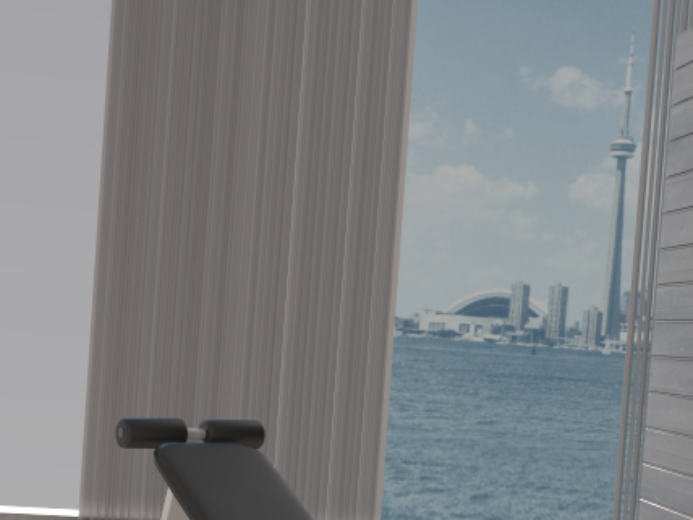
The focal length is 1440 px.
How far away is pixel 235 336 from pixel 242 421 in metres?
1.37

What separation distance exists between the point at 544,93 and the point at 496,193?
2710 millimetres

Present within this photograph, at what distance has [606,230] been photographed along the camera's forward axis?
3480cm

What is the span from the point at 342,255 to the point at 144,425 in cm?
179

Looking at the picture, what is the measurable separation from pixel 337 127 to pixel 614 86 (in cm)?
3051

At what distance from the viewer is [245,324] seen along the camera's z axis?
5.35 m

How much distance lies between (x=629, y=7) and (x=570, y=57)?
5.91ft

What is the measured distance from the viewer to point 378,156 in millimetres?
5454

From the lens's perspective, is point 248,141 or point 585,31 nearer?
point 248,141

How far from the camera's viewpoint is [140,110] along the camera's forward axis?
210 inches

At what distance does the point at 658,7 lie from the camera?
5.61 metres

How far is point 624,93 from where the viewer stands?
34.9m

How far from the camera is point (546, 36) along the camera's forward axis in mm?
35783

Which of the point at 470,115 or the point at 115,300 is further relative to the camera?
the point at 470,115

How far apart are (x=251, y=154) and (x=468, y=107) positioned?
1236 inches

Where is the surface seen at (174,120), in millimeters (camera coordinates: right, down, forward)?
(-629, -505, 5354)

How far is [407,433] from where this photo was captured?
3639 cm

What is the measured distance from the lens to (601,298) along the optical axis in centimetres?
3469

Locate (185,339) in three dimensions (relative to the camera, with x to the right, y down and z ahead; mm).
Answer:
(-595, 295, 5334)

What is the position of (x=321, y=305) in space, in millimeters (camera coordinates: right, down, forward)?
(-93, 171, 5398)
